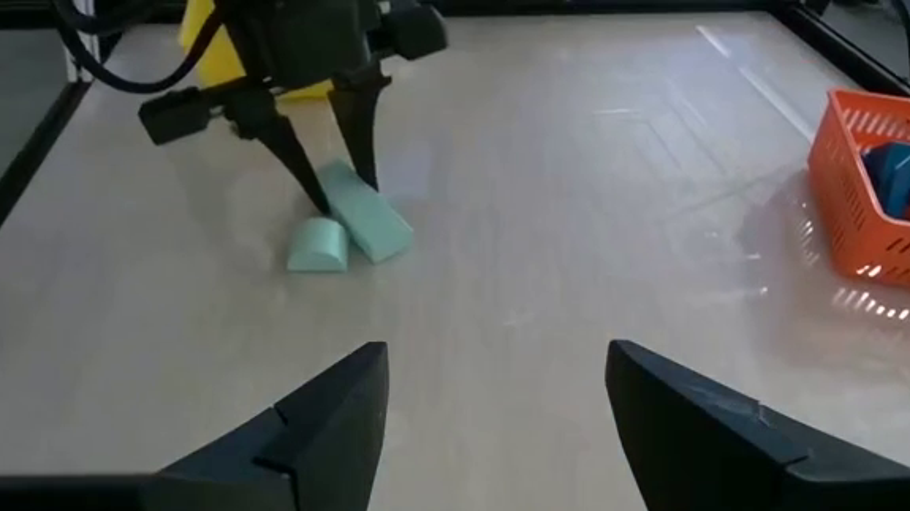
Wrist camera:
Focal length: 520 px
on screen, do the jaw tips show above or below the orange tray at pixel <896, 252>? below
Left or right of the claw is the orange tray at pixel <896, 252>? right
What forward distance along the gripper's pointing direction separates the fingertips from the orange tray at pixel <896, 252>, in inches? 7.5 in
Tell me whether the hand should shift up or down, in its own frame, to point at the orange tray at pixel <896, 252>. down
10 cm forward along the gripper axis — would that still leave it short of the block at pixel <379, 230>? yep
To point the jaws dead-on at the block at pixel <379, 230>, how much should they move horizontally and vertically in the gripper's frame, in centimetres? 6.4 cm left and 3.1 cm down
